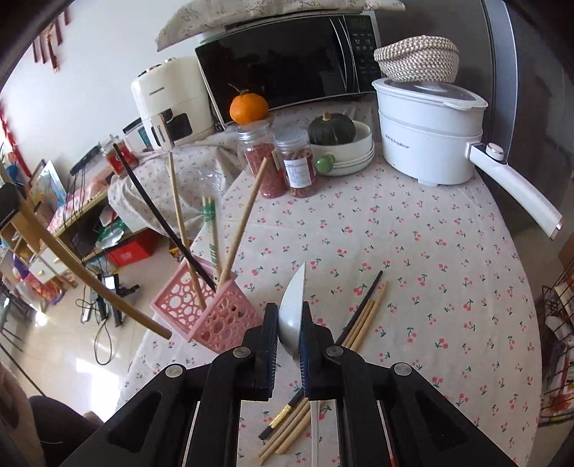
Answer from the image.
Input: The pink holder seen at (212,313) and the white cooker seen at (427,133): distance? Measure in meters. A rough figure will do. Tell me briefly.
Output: Just about 0.39 m.
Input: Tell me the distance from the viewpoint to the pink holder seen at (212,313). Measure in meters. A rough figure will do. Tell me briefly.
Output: 0.18 m or so.
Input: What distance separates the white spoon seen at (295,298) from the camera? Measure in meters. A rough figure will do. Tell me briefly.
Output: That's 0.11 m.
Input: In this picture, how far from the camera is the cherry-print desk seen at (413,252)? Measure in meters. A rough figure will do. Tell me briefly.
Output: The cherry-print desk seen at (413,252) sits about 0.28 m away.
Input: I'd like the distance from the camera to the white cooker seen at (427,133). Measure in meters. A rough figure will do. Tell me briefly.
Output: It's 0.27 m away.
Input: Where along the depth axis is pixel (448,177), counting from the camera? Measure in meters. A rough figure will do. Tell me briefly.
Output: Estimated at 0.31 m.
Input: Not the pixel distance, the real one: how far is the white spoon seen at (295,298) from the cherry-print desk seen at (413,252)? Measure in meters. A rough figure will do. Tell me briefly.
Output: Somewhere around 0.24 m.
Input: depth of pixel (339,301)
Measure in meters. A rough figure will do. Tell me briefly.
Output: I'd say 0.26 m.
